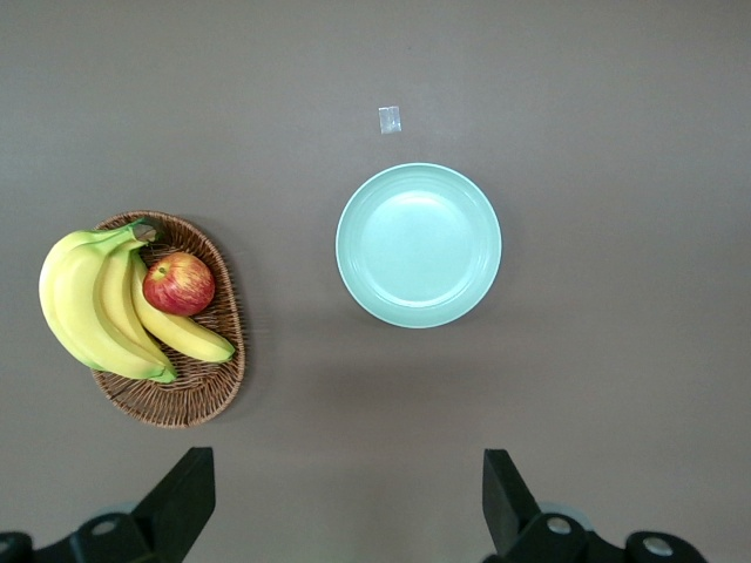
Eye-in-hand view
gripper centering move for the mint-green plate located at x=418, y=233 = Right by 6cm and up by 9cm.
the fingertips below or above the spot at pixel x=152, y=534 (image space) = Above.
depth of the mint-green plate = 56cm.
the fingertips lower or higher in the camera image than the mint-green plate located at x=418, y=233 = Lower.
